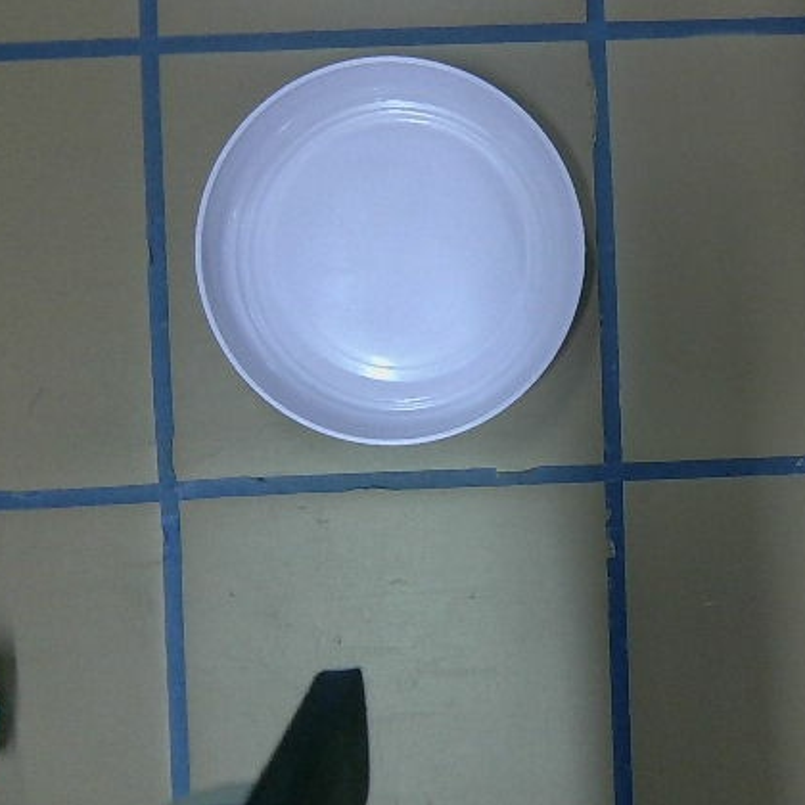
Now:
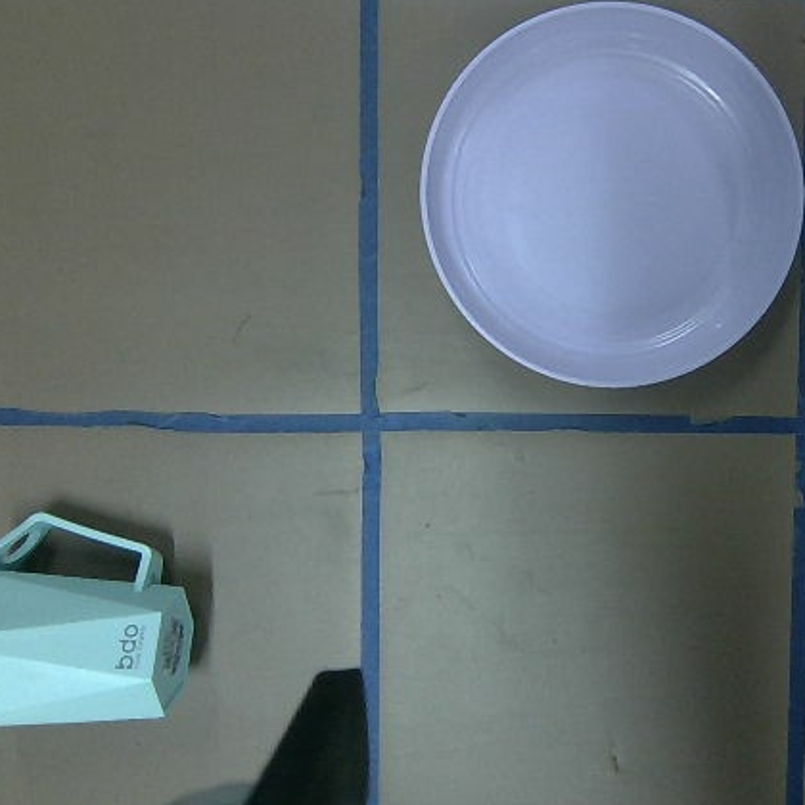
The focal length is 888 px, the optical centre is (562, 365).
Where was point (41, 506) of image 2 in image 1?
out of view
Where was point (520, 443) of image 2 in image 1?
[322, 505]
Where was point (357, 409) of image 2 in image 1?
[154, 479]
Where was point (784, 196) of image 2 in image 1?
[568, 241]
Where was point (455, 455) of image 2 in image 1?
[256, 520]
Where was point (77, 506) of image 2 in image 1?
out of view
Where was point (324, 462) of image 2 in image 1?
[124, 535]
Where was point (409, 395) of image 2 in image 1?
[206, 462]
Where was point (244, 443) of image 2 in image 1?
[41, 519]
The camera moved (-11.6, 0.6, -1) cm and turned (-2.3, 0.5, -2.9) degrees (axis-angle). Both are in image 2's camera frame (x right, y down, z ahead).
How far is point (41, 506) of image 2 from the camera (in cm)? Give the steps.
Same point in image 1: out of view, so can't triangulate
Estimated depth ~ 49.4 cm
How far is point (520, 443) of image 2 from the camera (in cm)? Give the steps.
Same point in image 1: (322, 505)
Lens distortion: small
Corrected for the turn = (322, 505) rotated by (2.3, -0.5, 2.9) degrees = (309, 457)
Parallax in x = 309 - 520 = -211 px
Pixels from centre = 309 - 562 = -253 px
Depth = (focal length * move right - pixels from centre * move ahead) / parallax = (888 * (-11.6) - (-253) * (-1)) / (-211) = (-10300.8 - 253) / (-211) = -10553.8 / (-211) = 50.0 cm
